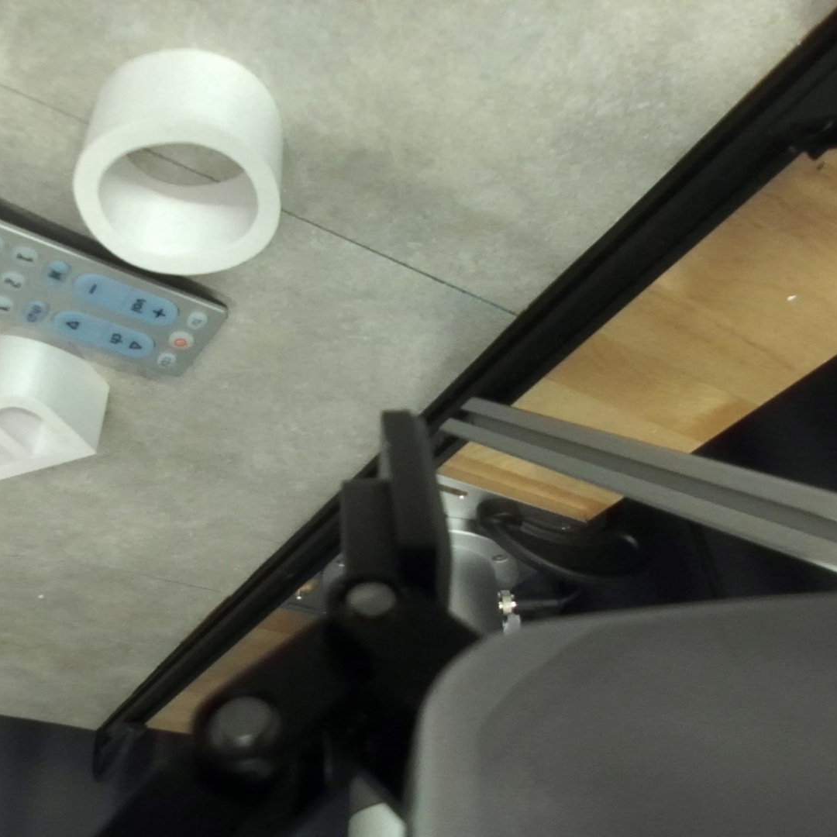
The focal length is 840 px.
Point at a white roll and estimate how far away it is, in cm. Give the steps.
Position in the image: (184, 97)
Opposite edges: (173, 273), (182, 49)
Size in the image = sqrt((182 - 173)**2 + (273 - 49)**2) = 224 px
Actual size ~ 7.2 cm
Distance from the camera = focal length * actual size / size in the image = 840 * 7.2 / 224 = 27.0 cm
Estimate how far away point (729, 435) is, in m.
0.440
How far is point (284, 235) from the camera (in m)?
0.332
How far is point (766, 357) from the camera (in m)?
0.397
